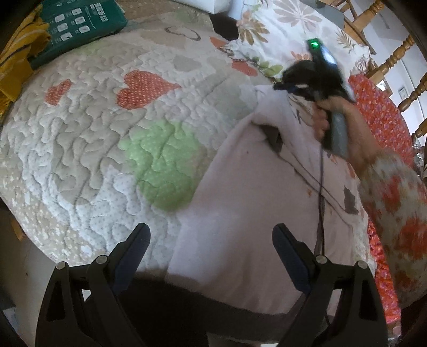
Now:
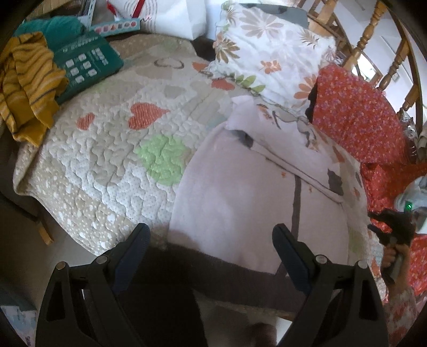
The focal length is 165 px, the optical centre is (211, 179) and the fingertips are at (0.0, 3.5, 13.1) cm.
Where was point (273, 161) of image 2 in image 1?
[301, 175]
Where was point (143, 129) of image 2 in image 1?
[139, 108]
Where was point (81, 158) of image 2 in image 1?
[42, 151]
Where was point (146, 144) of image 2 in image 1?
[140, 134]
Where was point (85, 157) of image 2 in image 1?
[47, 151]
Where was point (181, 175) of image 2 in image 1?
[192, 194]
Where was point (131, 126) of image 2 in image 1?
[120, 102]
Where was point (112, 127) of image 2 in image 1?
[92, 103]
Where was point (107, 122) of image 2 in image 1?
[86, 94]
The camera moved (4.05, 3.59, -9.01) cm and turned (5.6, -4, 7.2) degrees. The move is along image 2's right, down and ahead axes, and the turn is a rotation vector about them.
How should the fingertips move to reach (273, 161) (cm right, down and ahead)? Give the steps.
In image 1: (301, 175)
Lens distortion: too large to triangulate
Depth by eye ≈ 34.7 cm
Right of the camera ≈ 13.9 cm
Down from the camera ≈ -3.9 cm
Offset = (right, down, depth) − fingertips = (13.9, -3.9, 34.7) − (0.0, 3.5, 13.1) = (13.9, -7.4, 21.6) cm
Between the fingers? no
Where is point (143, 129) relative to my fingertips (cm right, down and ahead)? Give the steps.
In image 1: (139, 108)
Lens distortion: too large to triangulate
Depth by eye ≈ 26.5 cm
Right of the camera ≈ -12.0 cm
Down from the camera ≈ -8.9 cm
Offset = (right, down, depth) − fingertips = (-12.0, -8.9, 26.5) − (0.0, 3.5, 13.1) = (-12.0, -12.4, 13.4) cm
Between the fingers? no
